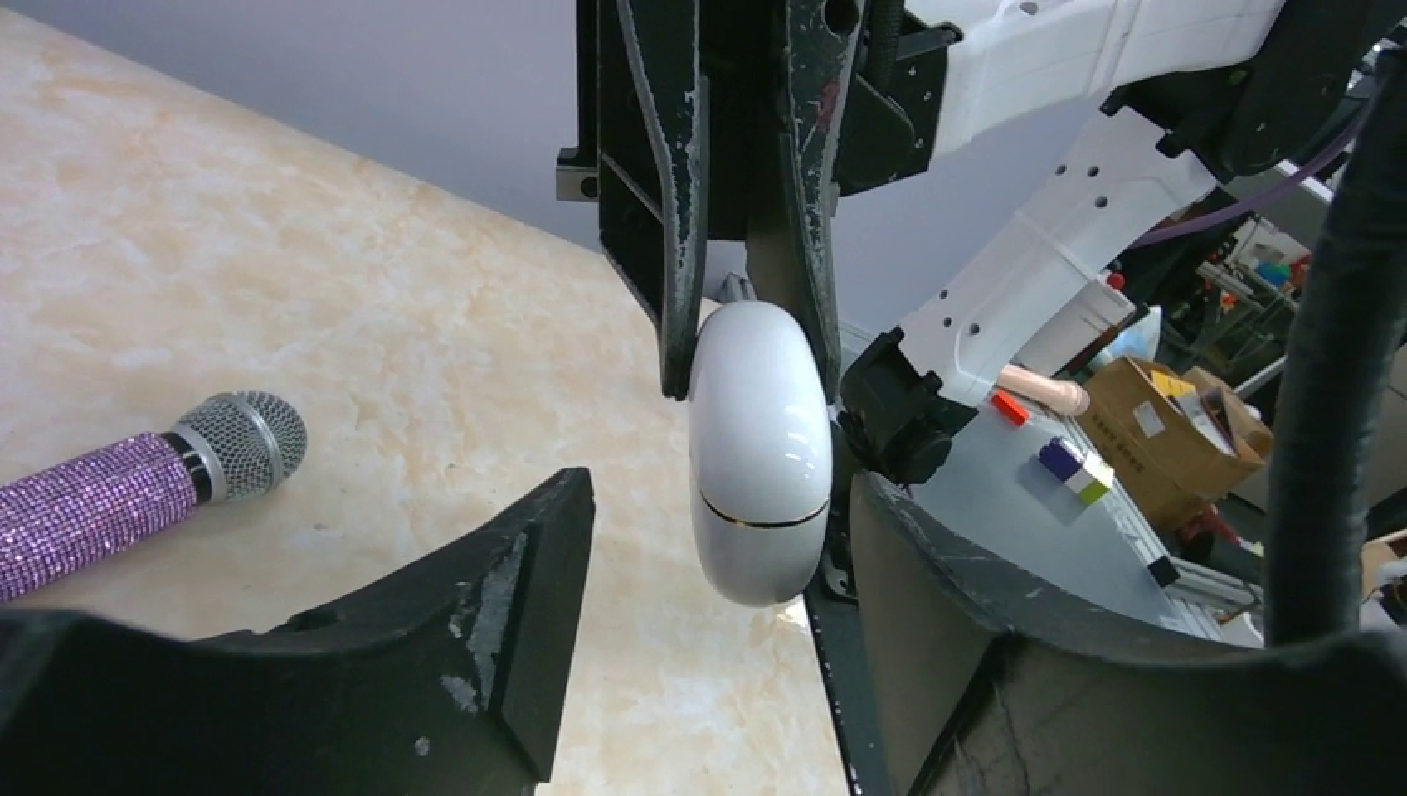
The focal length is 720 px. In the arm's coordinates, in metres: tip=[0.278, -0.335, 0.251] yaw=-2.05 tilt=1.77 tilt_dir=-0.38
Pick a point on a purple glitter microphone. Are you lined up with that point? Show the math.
Purple glitter microphone: at (100, 501)
Going straight down, the gripper lands at: (715, 491)
Gap right in the image: about -0.171 m
Gap up in the image: about 0.086 m
Image right, in the arm's axes = (cos(yaw), sin(yaw)) = (cos(-2.05), sin(-2.05)) = (-0.461, -0.887)
Image up, in the arm's axes = (-sin(yaw), cos(yaw)) = (0.887, -0.461)
Move = gap right * image right + gap up * image up = -0.171 * (-0.461, -0.887) + 0.086 * (0.887, -0.461) = (0.155, 0.112) m
Target = tip + move = (0.278, -0.335) + (0.155, 0.112) = (0.433, -0.223) m
Length of the move = sqrt(0.155^2 + 0.112^2) = 0.191 m
Lined up (within 0.02 m)? 0.191 >= 0.02, so no
